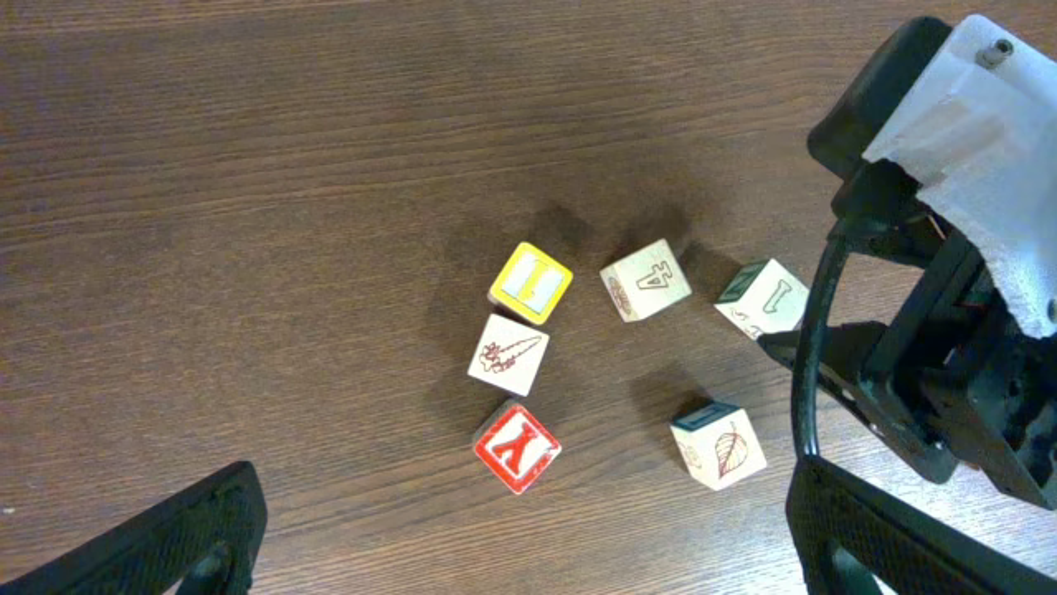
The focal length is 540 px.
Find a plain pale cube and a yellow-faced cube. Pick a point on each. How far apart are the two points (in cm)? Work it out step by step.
Plain pale cube: at (644, 280), depth ≈ 25.9 cm
Yellow-faced cube: at (530, 286), depth ≈ 25.2 cm
Difference in the image plane ≈ 5.5 cm
Depth difference = 25.9 - 25.2 = 0.7 cm
Distance = √(difference in the image plane² + depth difference²) = √(5.5² + 0.7²) = 5.5 cm
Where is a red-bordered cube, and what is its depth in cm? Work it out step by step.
Location: (516, 445)
Edge pixels: (488, 419), (541, 472)
Size in pixels = √((541 - 488)² + (472 - 419)²) = 75 px
True size ≈ 3.4 cm
Depth = focal length · true size / size in pixels = 540 · 3.4 / 75 = 24.5 cm
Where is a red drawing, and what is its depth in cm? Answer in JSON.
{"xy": [492, 362], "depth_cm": 24.7}
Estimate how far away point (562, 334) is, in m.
0.283
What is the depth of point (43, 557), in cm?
24.6
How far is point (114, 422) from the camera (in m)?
0.255
